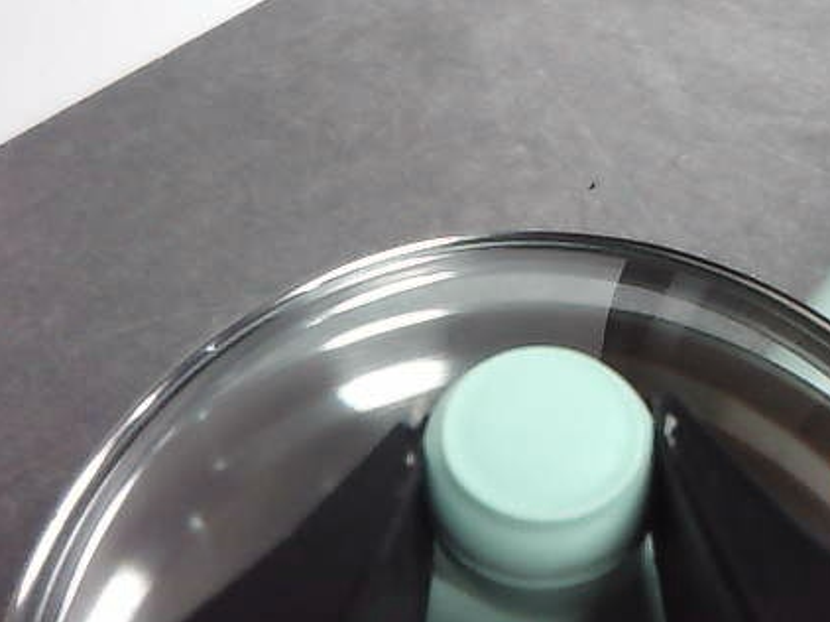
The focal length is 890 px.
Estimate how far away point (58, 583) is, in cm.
13.8
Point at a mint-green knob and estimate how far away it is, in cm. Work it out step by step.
Pixel: (537, 439)
Endpoints: (538, 347), (538, 587)
Span in the image = 587 - 347 = 240 px
Real span ~ 3.0 cm
Depth = focal length * real span / span in the image = 890 * 3.0 / 240 = 11.1 cm
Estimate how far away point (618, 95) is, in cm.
53.5
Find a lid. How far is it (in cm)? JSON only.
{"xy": [237, 445], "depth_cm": 16.0}
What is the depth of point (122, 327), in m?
0.380
